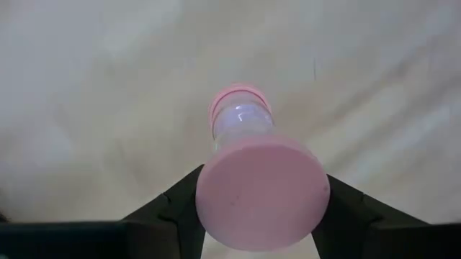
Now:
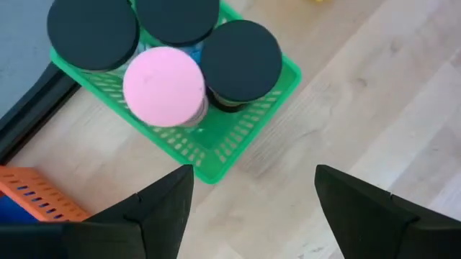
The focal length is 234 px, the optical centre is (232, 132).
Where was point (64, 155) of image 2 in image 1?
out of view
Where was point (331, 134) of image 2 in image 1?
out of view
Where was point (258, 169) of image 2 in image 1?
out of view
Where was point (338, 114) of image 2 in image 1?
out of view
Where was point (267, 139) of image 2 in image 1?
out of view
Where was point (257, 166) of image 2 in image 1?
out of view
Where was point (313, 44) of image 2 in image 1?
out of view
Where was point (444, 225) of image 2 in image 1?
on the gripper
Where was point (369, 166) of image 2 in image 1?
out of view
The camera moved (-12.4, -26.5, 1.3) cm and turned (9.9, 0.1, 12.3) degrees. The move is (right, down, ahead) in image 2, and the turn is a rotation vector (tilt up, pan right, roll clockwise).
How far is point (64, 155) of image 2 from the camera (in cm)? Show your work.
Same point in image 1: out of view, so can't triangulate
Depth: about 22.3 cm
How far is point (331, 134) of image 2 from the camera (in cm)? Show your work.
Same point in image 1: out of view, so can't triangulate
Depth: about 23.9 cm
